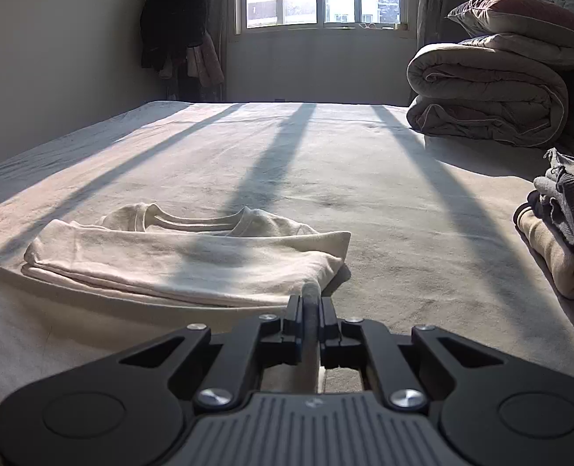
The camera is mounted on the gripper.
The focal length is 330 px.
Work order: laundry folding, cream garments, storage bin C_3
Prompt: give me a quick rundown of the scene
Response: A black gripper is over a bed-like surface with a pale cover, with cream garments laid or folded in front of it. Bedding is piled at the back right, more folded cloth sits at the right edge, and dark clothes hang at the back left. Sunlight from the window throws long shadows across the cover.

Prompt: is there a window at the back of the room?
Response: Yes, there is.

Prompt: i need the depth for the point at <129, 147>
Response: It's about 835 mm away.

Prompt: which is deeper the bed near <397, 205> or the cream shirt near <186, 257>
Response: The bed lies farther out.

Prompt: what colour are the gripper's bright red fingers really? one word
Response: Black

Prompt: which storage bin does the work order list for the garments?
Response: Bin C_3

